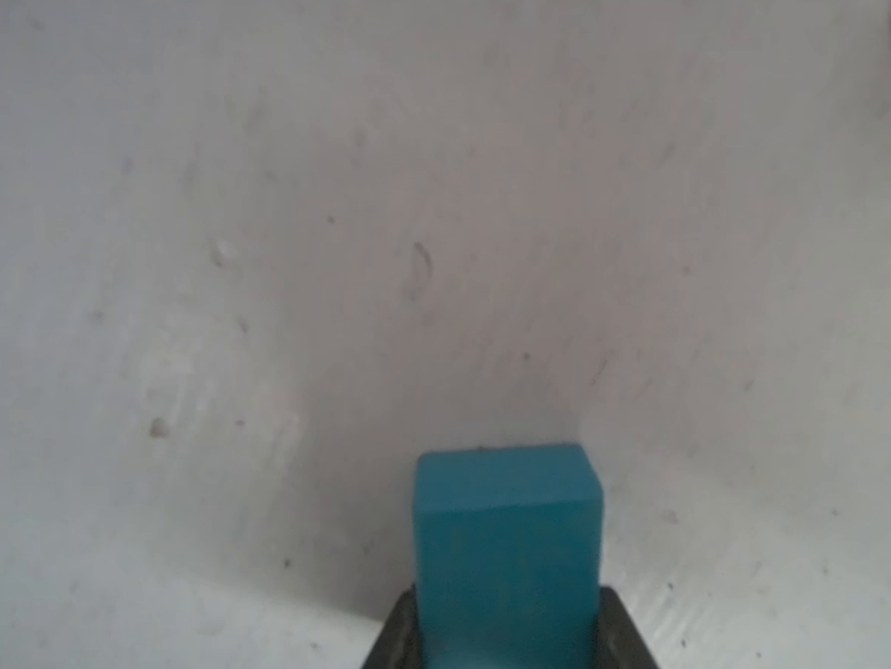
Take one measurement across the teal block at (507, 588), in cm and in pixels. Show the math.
True size ≈ 2.8 cm
Endpoints: (416, 588), (597, 588)
Apparent size = 597 - 416 = 181 px
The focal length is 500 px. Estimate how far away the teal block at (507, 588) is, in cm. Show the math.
Distance = focal length · true size / apparent size = 500 · 2.8 / 181 = 7.7 cm
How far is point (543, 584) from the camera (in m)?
0.077
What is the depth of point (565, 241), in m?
0.076
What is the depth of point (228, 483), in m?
0.084
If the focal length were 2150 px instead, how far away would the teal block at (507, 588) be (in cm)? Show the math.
Distance = focal length · true size / apparent size = 2150 · 2.8 / 181 = 33.3 cm
